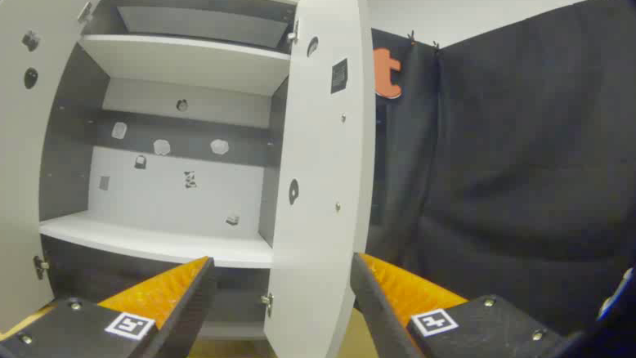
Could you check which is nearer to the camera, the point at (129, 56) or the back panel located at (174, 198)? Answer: the point at (129, 56)
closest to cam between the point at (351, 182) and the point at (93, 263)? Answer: the point at (351, 182)
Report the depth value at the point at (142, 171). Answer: about 60.4 cm
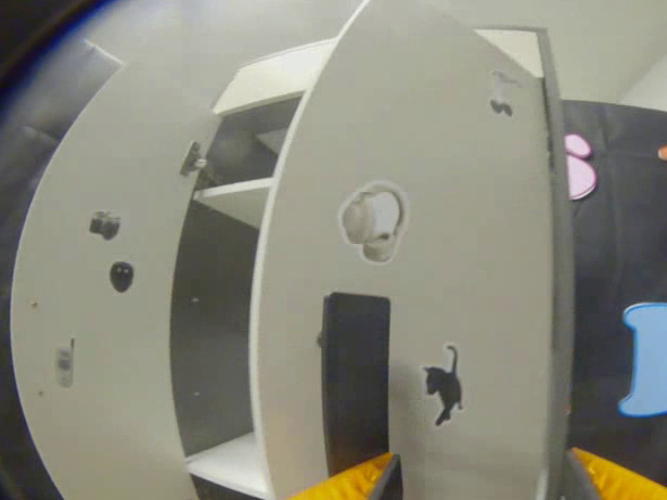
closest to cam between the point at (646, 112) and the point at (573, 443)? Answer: the point at (573, 443)
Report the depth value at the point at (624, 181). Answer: about 62.7 cm
